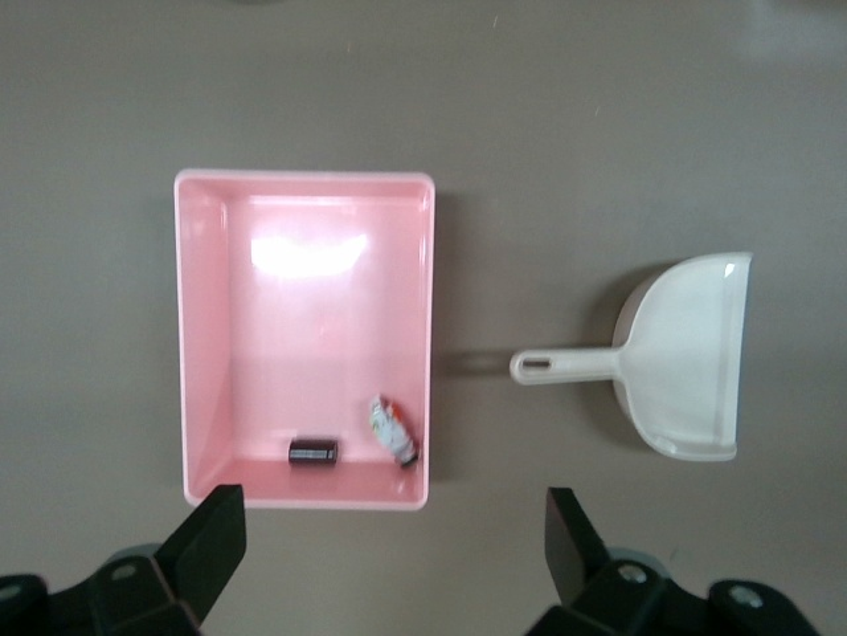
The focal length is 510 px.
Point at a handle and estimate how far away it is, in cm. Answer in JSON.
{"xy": [534, 365], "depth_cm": 59.6}
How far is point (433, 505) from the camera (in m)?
0.611
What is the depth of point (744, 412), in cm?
60.7
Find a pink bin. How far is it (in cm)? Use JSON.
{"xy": [305, 268], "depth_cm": 58.3}
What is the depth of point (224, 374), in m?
0.578
